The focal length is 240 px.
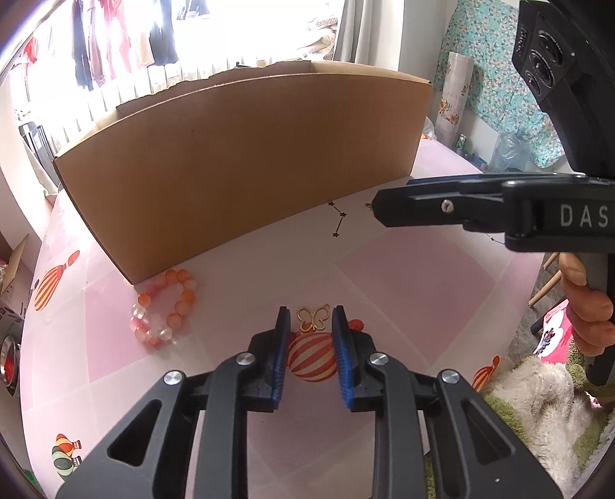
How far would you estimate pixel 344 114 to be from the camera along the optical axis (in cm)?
14.8

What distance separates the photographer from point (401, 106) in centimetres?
16.5

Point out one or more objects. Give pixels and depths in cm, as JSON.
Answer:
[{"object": "gold butterfly charm", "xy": [313, 318], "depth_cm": 13.9}, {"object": "open cardboard box", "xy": [238, 169], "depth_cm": 13.8}, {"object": "table", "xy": [404, 276], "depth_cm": 15.8}]

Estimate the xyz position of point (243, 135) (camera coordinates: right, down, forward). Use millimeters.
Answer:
(-39, -73, 124)

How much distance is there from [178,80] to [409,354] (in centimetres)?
226.1

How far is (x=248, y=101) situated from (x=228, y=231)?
3.78 inches

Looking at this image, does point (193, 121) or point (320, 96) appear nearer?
point (193, 121)

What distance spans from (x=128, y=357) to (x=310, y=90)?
20.9cm

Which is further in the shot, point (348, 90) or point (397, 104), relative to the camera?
point (397, 104)

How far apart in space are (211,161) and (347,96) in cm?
10.2

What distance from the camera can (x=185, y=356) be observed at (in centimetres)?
11.9

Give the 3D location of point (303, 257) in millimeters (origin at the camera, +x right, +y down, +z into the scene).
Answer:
(-4, -1, 169)

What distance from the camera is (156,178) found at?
4.34 inches

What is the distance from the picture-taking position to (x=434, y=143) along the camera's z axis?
0.342m

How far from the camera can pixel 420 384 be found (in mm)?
68

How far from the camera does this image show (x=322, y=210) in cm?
20.2

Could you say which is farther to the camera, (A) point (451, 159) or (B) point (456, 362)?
(A) point (451, 159)

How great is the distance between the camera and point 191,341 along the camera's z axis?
12.6 centimetres
